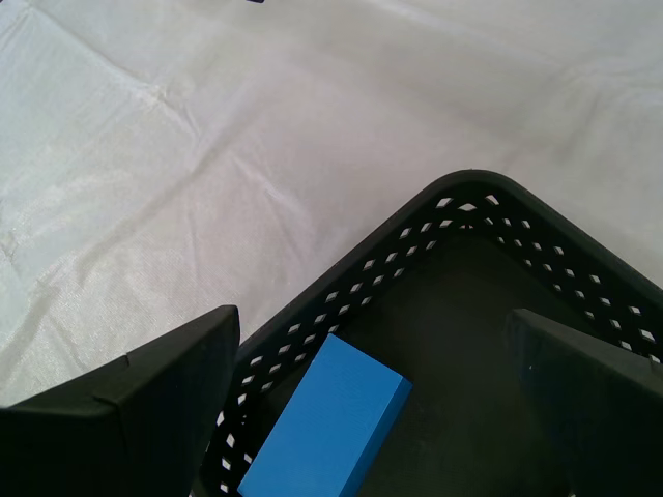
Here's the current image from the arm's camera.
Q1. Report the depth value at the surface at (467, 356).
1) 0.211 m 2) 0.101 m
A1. 1

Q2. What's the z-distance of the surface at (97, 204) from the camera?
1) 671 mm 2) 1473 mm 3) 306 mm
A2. 3

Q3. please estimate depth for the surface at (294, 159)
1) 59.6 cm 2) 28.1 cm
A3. 2

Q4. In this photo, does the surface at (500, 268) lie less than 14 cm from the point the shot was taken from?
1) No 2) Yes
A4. 1

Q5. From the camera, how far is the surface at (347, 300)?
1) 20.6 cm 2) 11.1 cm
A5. 1

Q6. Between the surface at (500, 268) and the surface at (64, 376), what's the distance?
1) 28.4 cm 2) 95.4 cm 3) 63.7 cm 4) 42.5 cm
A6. 1

